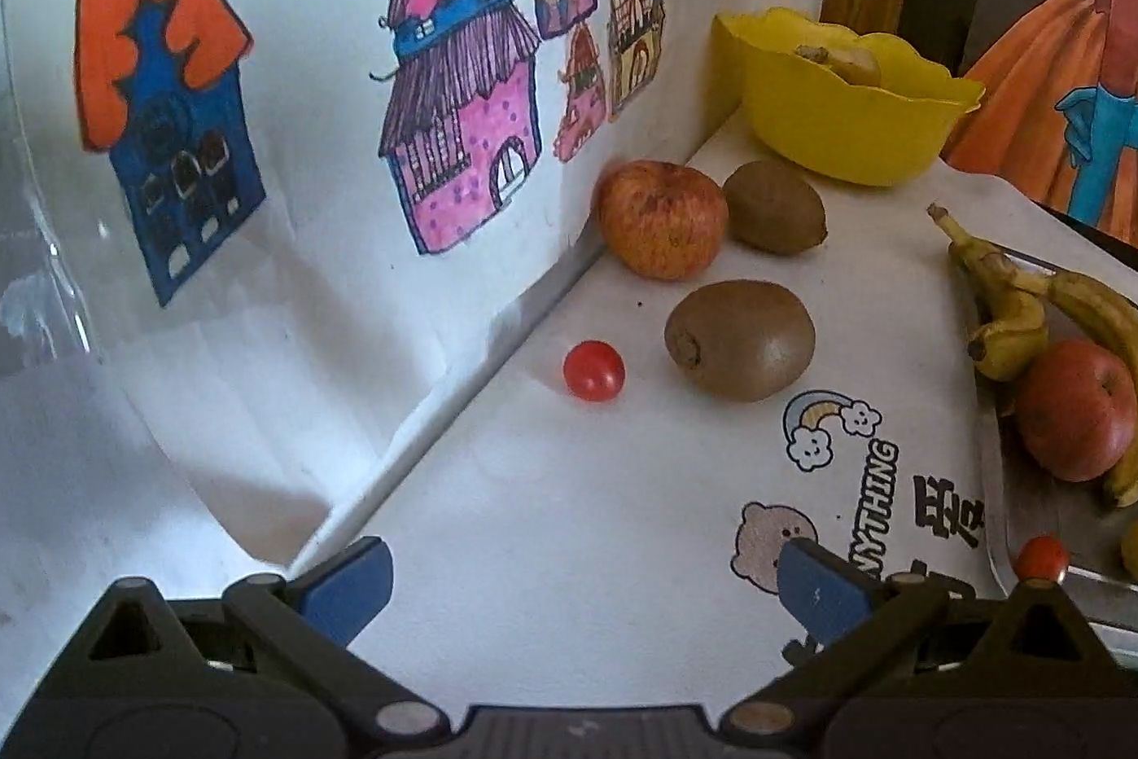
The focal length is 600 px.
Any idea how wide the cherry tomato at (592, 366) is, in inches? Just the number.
1.0
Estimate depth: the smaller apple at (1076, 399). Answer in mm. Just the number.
209
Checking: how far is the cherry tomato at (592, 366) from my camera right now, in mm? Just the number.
247
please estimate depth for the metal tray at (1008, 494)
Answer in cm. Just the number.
22.9
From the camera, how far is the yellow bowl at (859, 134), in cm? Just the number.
36.3
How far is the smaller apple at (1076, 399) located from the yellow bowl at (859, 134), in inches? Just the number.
9.6
